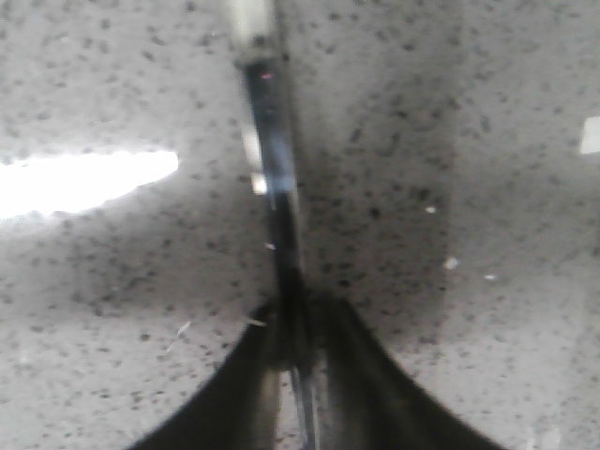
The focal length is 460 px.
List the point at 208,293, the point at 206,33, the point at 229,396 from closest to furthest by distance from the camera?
the point at 229,396 → the point at 206,33 → the point at 208,293

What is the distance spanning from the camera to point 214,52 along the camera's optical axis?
9.7 cm

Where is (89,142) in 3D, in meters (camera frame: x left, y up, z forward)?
(0.045, 0.015, 0.101)

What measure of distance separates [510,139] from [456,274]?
37 millimetres

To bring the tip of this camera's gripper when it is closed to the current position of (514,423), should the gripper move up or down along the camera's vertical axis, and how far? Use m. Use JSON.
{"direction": "down", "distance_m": 0.034}

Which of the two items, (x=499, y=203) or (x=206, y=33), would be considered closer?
(x=206, y=33)

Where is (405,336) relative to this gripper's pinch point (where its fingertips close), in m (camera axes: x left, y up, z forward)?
(-0.027, -0.002, 0.013)

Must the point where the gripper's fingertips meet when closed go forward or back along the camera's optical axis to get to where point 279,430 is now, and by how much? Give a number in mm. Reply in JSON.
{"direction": "forward", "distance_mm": 20}

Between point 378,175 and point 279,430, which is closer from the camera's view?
point 378,175

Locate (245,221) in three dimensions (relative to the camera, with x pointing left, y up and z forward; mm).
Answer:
(13, -2, 111)

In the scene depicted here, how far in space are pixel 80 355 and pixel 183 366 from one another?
0.085 ft

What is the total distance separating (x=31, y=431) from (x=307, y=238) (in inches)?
3.60

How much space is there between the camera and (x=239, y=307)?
0.120 m

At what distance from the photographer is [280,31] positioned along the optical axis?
0.320 feet

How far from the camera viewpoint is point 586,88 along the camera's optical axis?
0.363 feet

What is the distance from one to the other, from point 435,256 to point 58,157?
9.4cm

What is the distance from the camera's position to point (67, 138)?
10.0 centimetres

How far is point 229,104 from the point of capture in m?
0.101

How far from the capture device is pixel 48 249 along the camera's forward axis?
108 millimetres

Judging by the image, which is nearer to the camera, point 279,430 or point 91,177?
point 91,177

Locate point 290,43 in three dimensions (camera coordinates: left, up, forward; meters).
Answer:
(0.001, 0.036, 0.099)

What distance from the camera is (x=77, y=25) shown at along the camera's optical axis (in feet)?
0.304

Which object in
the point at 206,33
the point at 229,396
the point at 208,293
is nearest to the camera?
the point at 229,396

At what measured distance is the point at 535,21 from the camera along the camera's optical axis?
0.103 metres

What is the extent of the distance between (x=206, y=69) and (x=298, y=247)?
4.7 centimetres

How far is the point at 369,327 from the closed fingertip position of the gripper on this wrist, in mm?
20

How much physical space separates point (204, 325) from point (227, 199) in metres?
0.035
